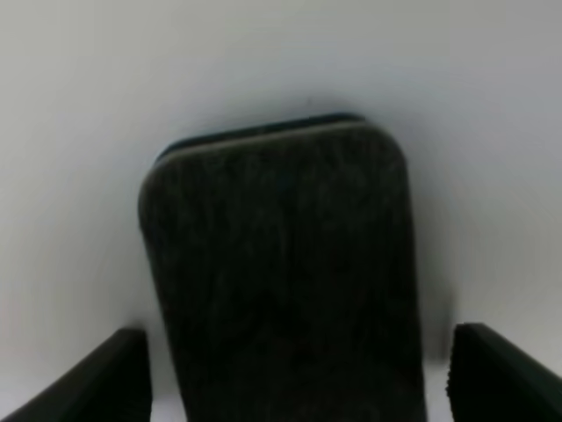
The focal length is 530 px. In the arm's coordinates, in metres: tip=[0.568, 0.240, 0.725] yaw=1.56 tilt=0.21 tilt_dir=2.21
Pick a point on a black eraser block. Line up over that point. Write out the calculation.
Black eraser block: at (281, 281)
Where the gripper would land: (300, 344)
Error right in the picture ≈ -0.006 m
Error up in the picture ≈ 0.021 m
Picture right, in the arm's axes = (cos(yaw), sin(yaw)) = (cos(1.56), sin(1.56)) = (0.011, 1.000)
Picture up, in the arm's axes = (-sin(yaw), cos(yaw)) = (-1.000, 0.011)
Move = error right × picture right + error up × picture up = -0.006 × (0.011, 1.000) + 0.021 × (-1.000, 0.011) = (-0.021, -0.006) m
Target = tip + move = (0.568, 0.240) + (-0.021, -0.006) = (0.547, 0.234) m
Distance to move = √((-0.021)² + (-0.006)²) = 0.022 m
Lined up before the move (within 0.02 m)? 0.022 ≥ 0.02, so no
